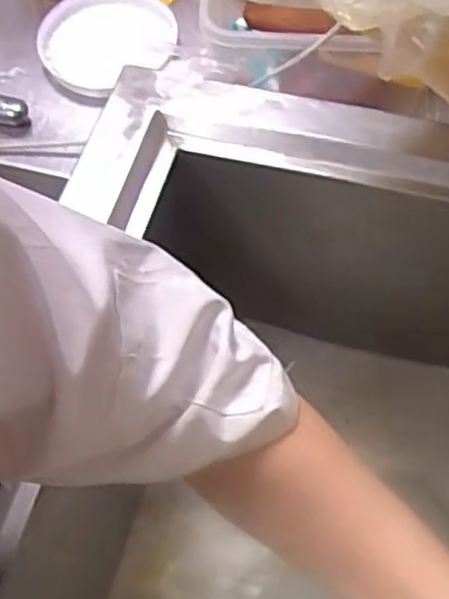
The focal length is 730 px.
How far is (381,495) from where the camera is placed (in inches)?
14.79

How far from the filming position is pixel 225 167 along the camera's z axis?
0.729 m

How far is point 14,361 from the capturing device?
0.979 ft

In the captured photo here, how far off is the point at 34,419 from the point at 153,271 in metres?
0.107

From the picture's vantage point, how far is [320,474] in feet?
1.248

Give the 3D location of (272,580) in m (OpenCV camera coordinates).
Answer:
(0.057, 0.326, 0.857)

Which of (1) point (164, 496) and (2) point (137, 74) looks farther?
(1) point (164, 496)

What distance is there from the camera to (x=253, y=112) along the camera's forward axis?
2.371 ft

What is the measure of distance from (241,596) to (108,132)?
0.542 m

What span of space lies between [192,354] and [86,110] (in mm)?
569

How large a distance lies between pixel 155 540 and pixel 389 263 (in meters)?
0.427

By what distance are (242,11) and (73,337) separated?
667 millimetres

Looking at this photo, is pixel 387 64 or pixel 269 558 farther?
pixel 269 558

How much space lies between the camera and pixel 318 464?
15.16 inches

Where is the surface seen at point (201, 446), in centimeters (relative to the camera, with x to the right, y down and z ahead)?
(-1.2, 7.7, 38.4)

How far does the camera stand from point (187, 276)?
403 millimetres

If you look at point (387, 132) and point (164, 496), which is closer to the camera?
point (387, 132)

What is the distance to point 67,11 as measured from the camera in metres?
0.968

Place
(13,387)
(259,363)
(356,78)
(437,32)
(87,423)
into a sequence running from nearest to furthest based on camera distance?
1. (13,387)
2. (87,423)
3. (259,363)
4. (437,32)
5. (356,78)

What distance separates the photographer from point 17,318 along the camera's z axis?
0.294 m

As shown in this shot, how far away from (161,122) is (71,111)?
0.206 metres

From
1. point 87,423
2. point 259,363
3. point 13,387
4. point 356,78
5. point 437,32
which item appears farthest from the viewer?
point 356,78

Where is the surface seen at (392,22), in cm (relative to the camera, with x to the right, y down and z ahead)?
(11.3, -18.5, 47.9)
